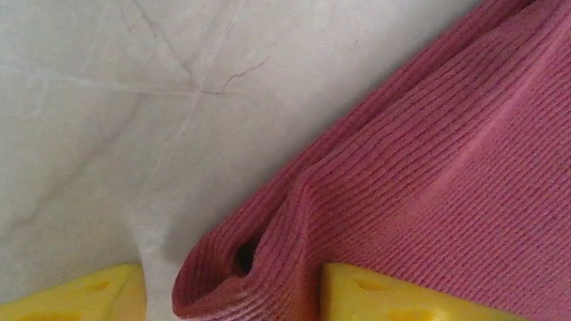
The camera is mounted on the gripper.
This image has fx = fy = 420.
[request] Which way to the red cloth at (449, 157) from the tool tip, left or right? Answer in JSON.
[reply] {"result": "right"}
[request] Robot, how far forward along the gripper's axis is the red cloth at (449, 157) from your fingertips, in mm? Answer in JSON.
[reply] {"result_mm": 6}
